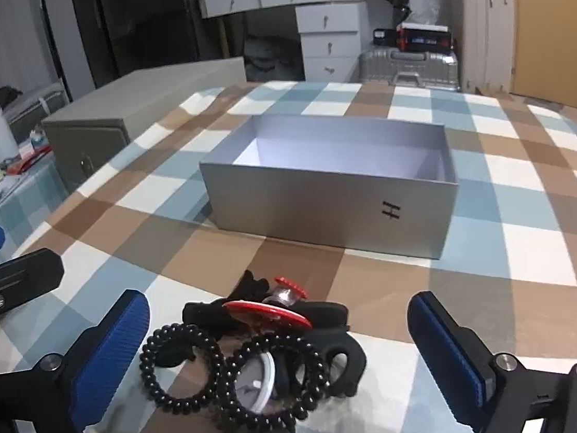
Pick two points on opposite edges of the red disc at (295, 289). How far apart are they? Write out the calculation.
True size ≈ 2.2 cm
Edge pixels: (276, 277), (306, 296)
Apparent size = √((306 - 276)² + (296 - 277)²) = 36 px
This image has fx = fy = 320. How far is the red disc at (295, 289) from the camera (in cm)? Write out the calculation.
Depth = focal length · true size / apparent size = 320 · 2.2 / 36 = 19.6 cm
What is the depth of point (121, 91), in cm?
64.2
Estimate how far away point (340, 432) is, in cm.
12.6
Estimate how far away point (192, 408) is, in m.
0.142
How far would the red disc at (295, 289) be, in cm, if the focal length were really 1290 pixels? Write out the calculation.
Depth = focal length · true size / apparent size = 1290 · 2.2 / 36 = 78.8 cm
